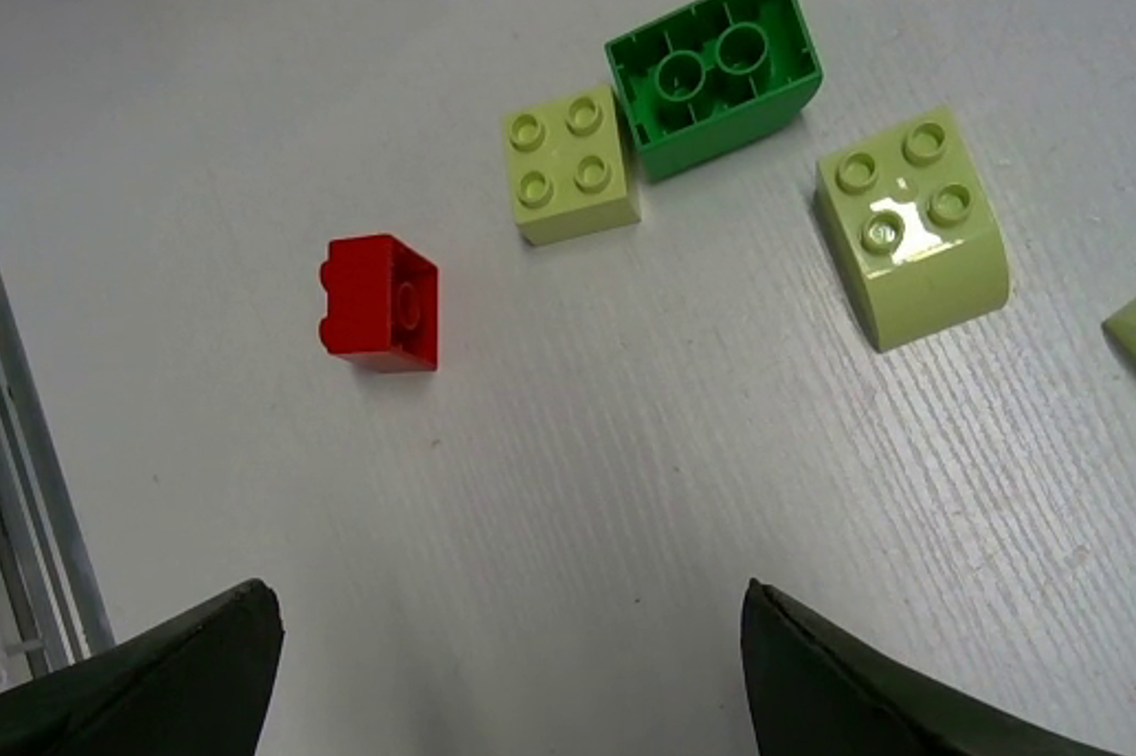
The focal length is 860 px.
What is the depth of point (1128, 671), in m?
0.20
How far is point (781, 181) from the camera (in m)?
0.23
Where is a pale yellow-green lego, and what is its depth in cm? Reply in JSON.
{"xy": [904, 207], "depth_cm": 20.3}
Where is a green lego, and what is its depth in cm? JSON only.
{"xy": [724, 71], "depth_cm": 21.5}
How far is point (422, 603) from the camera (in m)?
0.26
